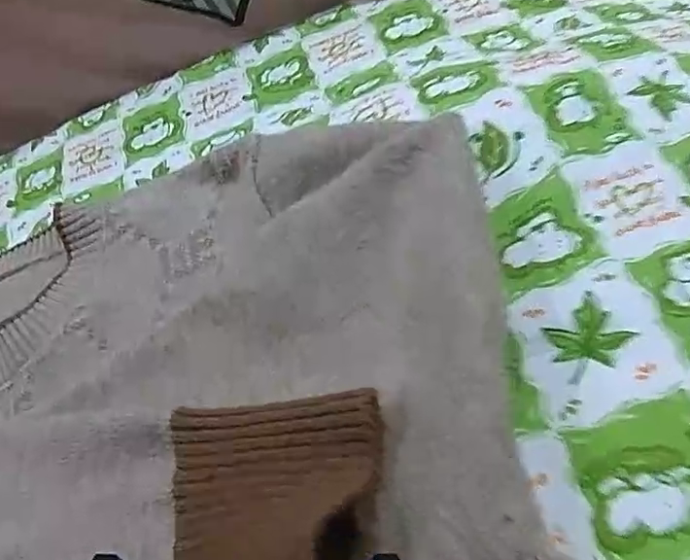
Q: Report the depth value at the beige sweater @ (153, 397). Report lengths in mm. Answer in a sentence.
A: Looking through the camera, the beige sweater @ (153, 397) is about 198 mm away.
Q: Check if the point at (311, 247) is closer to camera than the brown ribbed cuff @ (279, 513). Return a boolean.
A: false
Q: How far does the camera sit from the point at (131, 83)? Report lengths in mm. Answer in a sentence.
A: The range from the camera to the point at (131, 83) is 374 mm.
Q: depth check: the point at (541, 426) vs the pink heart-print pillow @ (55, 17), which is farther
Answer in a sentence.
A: Of the point at (541, 426) and the pink heart-print pillow @ (55, 17), the one farther from the camera is the pink heart-print pillow @ (55, 17).
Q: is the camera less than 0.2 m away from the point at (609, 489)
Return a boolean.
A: true
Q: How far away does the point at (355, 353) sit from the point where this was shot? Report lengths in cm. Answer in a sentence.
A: From the lens, the point at (355, 353) is about 17.9 cm away.
